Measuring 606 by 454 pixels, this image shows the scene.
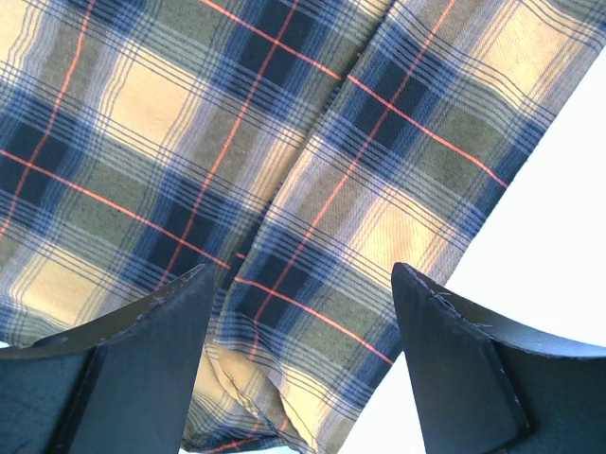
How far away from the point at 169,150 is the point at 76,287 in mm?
91

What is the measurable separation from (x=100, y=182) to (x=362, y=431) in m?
0.22

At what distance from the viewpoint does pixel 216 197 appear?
7.72 inches

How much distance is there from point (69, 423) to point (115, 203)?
158 mm

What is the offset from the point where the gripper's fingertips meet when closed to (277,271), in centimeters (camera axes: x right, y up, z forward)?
(-1.4, -0.6, 5.1)

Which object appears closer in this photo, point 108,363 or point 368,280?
point 108,363

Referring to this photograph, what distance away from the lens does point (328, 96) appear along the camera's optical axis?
19.4cm

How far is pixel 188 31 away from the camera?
18.7 centimetres

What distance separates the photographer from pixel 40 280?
19.8 centimetres

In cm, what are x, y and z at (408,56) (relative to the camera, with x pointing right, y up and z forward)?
(5.1, 8.9, 18.9)

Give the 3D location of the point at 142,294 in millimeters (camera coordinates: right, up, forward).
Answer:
(-90, -36, 200)

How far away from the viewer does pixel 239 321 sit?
196 millimetres

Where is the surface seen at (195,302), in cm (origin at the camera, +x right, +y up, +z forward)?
(-3.8, -2.5, 12.6)

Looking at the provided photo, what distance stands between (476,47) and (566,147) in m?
0.08

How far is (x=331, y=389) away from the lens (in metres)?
0.21

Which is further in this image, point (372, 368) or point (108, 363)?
point (372, 368)

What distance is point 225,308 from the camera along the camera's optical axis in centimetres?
19.4

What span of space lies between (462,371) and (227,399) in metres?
0.16

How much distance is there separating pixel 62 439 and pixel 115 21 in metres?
0.20

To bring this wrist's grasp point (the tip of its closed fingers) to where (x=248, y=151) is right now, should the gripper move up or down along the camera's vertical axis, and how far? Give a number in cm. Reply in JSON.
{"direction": "up", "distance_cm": 5.8}

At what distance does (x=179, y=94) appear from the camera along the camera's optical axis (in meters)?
0.19

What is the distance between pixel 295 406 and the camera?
204mm

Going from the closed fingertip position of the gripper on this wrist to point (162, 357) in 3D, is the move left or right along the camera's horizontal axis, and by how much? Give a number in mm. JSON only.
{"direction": "left", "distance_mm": 37}

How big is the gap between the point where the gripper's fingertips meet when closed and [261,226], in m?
0.05
